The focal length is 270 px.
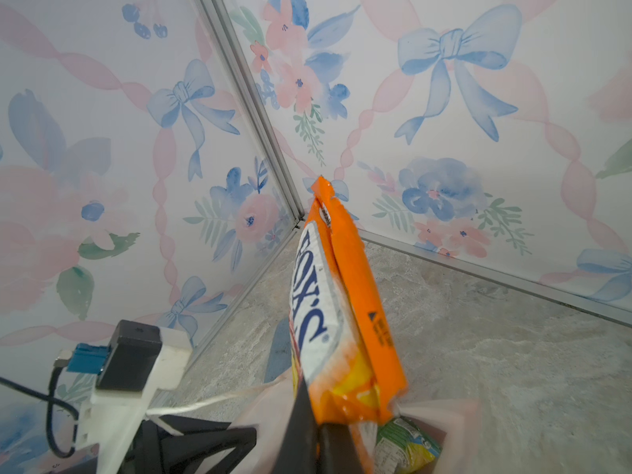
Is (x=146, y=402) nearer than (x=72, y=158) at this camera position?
Yes

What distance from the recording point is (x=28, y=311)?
389mm

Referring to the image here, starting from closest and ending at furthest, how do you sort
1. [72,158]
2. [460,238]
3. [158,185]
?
[72,158], [158,185], [460,238]

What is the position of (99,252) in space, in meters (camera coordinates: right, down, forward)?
(-0.358, 0.023, 0.444)

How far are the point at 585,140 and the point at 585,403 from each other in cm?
33.5

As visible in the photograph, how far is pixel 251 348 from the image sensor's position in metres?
0.56

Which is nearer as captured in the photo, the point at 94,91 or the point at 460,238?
the point at 94,91

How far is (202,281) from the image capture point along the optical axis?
624mm

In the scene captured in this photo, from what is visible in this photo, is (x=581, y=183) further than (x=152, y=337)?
Yes

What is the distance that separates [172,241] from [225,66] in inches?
13.71

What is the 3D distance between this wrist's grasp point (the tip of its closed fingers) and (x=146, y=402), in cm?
14.5

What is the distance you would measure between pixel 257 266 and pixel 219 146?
319mm

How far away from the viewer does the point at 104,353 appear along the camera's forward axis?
0.17 meters

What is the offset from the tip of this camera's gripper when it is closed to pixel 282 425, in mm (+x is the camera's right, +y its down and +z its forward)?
(-32, 118, 159)

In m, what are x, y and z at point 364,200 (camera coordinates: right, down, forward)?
(0.113, -0.081, 0.627)

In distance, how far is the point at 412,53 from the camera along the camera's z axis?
37.2cm

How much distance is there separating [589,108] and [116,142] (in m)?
0.65

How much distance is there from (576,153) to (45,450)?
92.2 centimetres

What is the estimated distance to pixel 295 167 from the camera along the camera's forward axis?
69.4 centimetres

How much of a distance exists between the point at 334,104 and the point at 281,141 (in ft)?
0.65

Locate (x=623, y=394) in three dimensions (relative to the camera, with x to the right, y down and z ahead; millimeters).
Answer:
(423, 202, 361)

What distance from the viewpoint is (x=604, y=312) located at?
1.410 feet

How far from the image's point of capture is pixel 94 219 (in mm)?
427

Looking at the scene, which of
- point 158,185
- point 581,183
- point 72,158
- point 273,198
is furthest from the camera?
point 273,198

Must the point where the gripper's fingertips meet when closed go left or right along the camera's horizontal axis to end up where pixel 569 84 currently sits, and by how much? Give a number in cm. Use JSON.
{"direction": "right", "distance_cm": 29.1}

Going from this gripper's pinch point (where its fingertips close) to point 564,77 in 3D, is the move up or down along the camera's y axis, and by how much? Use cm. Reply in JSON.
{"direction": "up", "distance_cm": 22.2}

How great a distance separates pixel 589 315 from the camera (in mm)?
429
